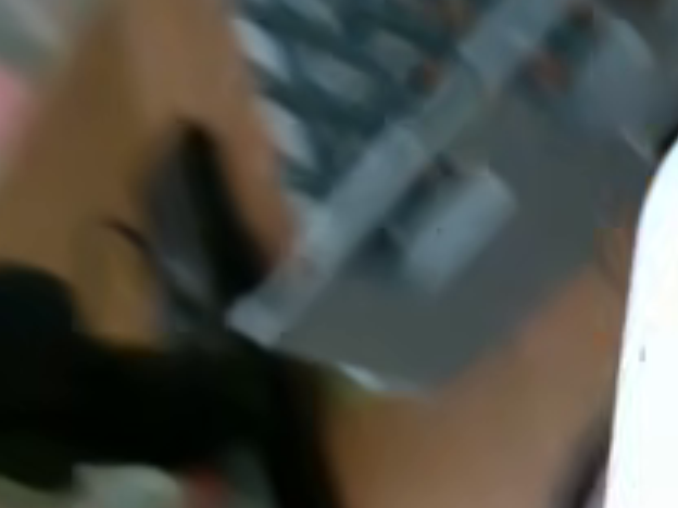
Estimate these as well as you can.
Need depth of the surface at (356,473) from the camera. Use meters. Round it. about 0.50 meters
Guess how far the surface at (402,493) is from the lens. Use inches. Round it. about 19 inches
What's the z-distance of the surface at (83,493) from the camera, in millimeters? about 526 millimeters
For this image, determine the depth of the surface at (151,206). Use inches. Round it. about 26 inches
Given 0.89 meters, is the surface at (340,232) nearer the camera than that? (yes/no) yes
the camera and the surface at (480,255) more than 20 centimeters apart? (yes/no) yes
